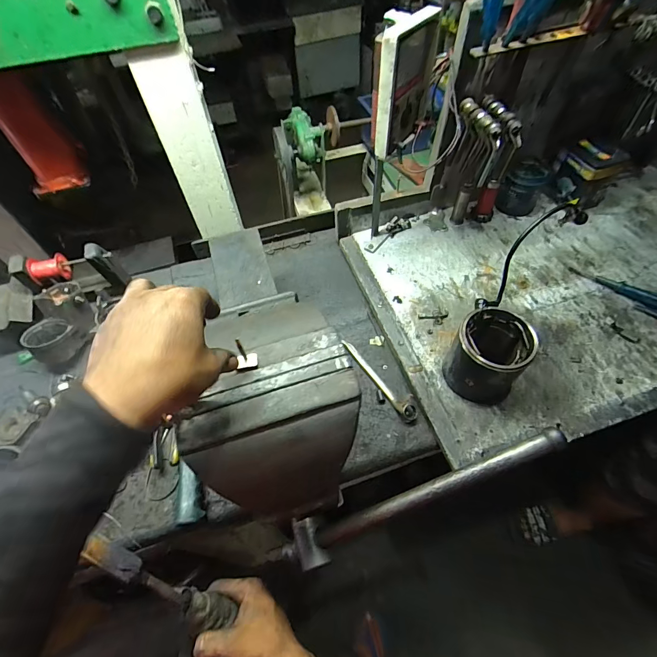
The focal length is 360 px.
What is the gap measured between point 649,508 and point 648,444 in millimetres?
419

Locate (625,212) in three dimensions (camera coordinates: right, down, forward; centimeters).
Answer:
(73.8, -28.9, 88.8)

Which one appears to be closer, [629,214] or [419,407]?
[419,407]

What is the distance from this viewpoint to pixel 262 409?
1.221ft

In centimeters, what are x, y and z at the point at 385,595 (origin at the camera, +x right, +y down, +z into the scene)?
(19.7, 92.6, 123.6)

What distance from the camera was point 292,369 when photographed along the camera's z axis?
1.291 ft

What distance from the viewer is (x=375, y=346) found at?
0.733m

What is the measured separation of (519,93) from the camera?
70.2 cm

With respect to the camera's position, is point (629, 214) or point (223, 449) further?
point (629, 214)

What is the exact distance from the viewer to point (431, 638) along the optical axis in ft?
3.889

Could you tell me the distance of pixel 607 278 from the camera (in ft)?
2.491

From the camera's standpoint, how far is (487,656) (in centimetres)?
114.8

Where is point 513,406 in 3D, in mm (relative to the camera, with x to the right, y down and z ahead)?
(320, 135, 617)

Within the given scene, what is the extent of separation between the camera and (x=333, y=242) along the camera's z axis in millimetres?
925

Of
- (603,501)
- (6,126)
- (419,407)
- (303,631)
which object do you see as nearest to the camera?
(419,407)

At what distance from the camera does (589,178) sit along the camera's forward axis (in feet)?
2.614

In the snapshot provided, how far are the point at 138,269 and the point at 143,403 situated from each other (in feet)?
3.287

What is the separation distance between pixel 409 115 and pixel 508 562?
4.829ft

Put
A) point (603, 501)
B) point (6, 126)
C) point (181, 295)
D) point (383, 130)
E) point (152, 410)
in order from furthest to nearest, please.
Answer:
point (603, 501) → point (6, 126) → point (383, 130) → point (181, 295) → point (152, 410)

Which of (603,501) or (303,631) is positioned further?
(603,501)

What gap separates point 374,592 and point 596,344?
3.564ft

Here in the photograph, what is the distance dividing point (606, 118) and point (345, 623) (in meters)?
1.495

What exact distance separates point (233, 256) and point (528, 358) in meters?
0.527
